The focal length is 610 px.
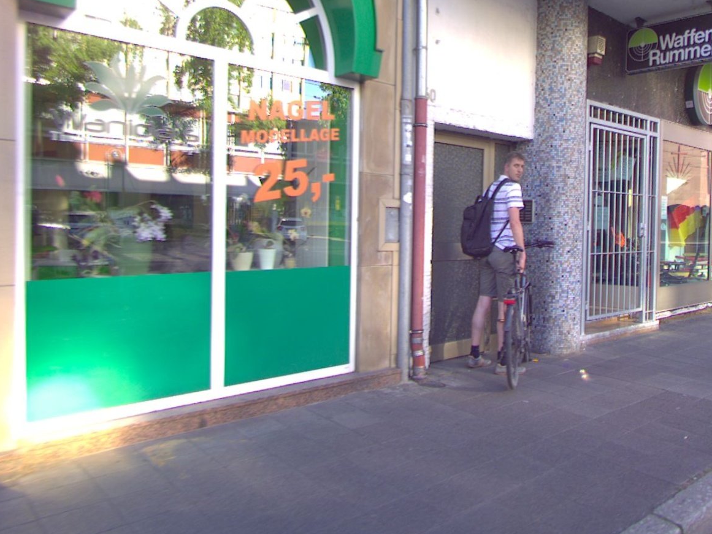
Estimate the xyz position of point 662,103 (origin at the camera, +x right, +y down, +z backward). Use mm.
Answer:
(3965, -2033, -7444)

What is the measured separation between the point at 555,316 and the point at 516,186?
5.30ft

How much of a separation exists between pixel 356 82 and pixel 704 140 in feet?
20.1

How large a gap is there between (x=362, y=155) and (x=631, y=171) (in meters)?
4.37

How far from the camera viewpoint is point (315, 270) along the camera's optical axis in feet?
15.5

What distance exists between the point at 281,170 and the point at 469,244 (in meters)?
1.77

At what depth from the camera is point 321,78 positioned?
182 inches

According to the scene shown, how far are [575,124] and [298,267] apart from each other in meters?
3.18

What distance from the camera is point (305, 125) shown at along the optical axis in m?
5.28

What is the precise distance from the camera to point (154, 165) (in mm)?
8925

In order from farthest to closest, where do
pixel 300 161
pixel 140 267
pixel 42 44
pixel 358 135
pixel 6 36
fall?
1. pixel 358 135
2. pixel 300 161
3. pixel 140 267
4. pixel 42 44
5. pixel 6 36

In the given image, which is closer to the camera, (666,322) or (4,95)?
(4,95)

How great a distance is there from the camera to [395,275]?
5116 millimetres

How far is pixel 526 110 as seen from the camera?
6.17m

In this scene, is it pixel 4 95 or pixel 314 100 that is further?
pixel 314 100

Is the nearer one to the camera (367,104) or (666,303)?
(367,104)

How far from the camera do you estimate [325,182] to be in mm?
5074

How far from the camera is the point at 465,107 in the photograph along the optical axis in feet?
18.4

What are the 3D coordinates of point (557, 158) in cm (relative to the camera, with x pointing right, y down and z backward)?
(209, -108, -611)

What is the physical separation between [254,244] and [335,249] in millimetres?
681

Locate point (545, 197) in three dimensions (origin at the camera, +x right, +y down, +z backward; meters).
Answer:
(2.00, -0.71, -6.23)

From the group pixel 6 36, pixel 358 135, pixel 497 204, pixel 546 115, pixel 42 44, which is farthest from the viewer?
pixel 546 115

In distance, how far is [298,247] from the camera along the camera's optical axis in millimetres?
5432
